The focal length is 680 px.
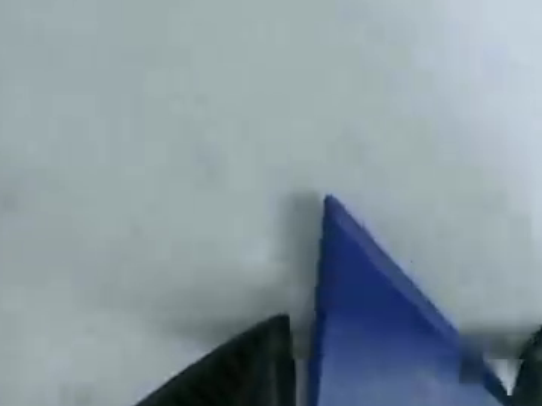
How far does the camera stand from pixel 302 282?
0.11 m

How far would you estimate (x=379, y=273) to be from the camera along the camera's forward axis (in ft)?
0.34

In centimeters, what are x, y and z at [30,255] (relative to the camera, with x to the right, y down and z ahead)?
(-3.9, 0.9, 11.4)

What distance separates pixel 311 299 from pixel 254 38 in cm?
4.3

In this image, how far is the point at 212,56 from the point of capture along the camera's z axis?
0.10 metres

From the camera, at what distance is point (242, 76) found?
10.2 cm

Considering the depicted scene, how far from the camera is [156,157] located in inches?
4.21

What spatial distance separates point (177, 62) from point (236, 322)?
44 millimetres

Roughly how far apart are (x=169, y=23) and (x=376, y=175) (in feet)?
0.12

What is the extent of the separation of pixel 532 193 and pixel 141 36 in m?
0.06

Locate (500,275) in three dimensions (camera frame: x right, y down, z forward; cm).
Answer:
(3.8, 1.2, 10.9)

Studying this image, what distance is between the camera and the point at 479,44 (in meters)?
0.10

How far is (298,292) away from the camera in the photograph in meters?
0.11

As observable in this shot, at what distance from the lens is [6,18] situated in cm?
10.1

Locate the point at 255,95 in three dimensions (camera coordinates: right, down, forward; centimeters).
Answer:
(-0.2, -1.6, 10.2)

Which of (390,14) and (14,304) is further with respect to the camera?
(14,304)

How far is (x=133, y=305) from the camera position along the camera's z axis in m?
0.12
